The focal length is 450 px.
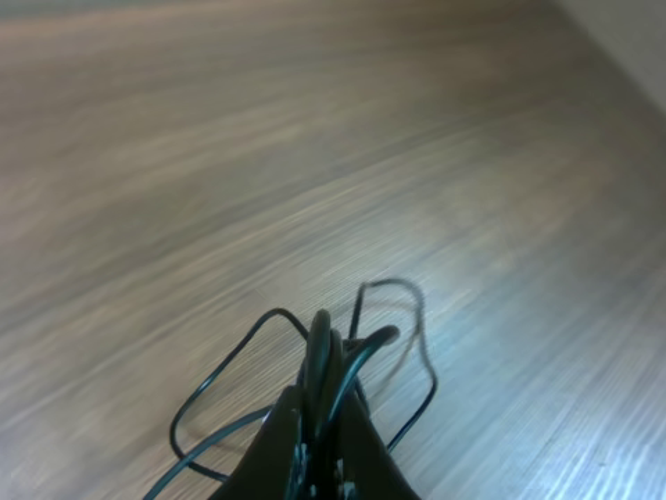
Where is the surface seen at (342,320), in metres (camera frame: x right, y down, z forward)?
(0.006, 0.052, 0.336)

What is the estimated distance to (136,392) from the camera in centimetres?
26.0

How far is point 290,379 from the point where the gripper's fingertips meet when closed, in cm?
21.3

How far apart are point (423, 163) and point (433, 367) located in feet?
0.677

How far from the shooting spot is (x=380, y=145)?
44.0 centimetres

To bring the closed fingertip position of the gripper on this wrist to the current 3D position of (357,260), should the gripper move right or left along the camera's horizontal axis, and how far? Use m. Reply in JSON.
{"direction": "right", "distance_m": 0.023}

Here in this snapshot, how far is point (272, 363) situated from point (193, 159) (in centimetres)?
16.9

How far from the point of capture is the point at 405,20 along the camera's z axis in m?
0.566

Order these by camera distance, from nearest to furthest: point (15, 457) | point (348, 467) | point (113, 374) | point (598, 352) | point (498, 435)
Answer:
point (348, 467)
point (15, 457)
point (113, 374)
point (498, 435)
point (598, 352)

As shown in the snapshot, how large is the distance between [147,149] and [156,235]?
0.242 ft

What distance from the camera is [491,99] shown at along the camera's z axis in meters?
0.558

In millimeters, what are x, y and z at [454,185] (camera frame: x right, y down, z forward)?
(122, -65, 456)

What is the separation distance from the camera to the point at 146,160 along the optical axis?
33.1 centimetres

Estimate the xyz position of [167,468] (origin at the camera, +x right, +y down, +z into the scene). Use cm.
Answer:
(-9.3, 12.3, 24.9)

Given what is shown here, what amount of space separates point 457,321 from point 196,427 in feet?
0.728

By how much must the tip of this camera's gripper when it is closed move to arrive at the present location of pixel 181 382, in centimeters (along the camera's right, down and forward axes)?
(-9.0, 4.7, 17.7)

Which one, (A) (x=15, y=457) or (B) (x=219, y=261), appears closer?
(A) (x=15, y=457)

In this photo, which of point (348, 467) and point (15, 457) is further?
point (15, 457)

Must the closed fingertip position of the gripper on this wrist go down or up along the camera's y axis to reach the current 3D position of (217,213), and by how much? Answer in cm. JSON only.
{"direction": "up", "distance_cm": 6.1}

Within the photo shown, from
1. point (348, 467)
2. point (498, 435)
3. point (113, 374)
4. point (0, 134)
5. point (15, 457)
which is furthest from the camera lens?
point (498, 435)

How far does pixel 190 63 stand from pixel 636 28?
74.5cm

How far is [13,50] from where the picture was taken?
1.080ft

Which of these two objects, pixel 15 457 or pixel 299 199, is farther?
pixel 299 199

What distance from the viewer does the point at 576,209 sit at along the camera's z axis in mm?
523

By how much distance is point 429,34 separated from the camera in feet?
1.873

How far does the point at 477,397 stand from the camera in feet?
1.156

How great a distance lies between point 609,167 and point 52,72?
2.086 feet
